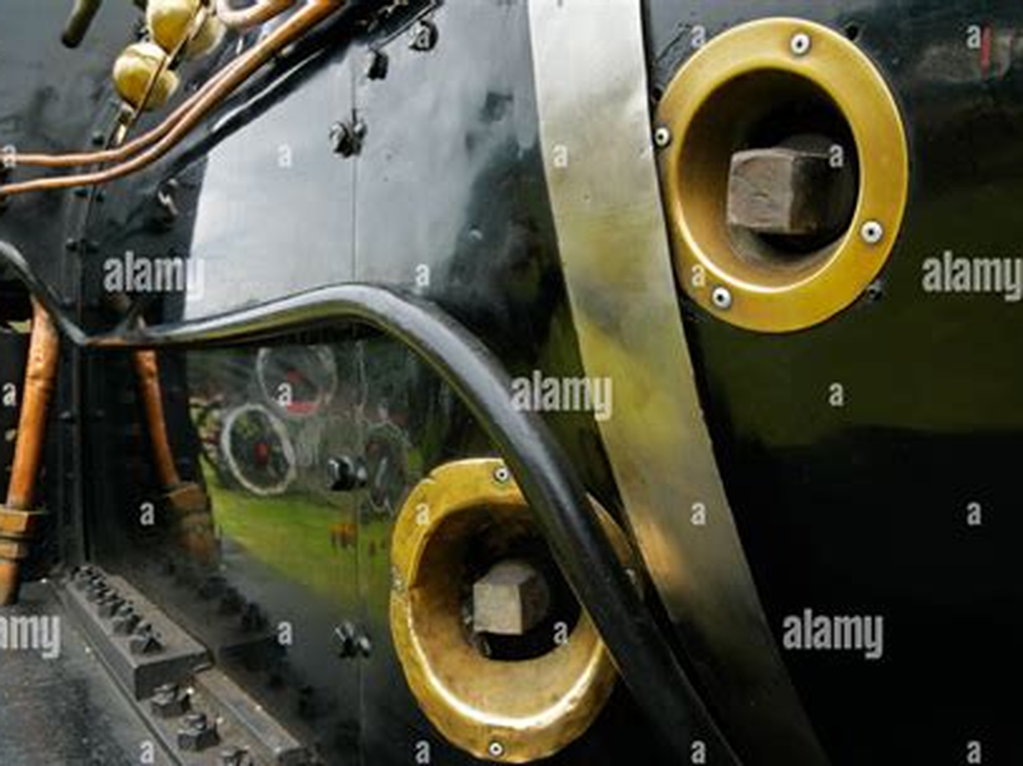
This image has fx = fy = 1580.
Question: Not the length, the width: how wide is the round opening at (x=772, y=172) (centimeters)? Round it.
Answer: 10

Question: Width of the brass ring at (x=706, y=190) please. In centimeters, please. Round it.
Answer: 14

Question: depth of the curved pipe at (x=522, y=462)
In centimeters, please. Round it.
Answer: 76

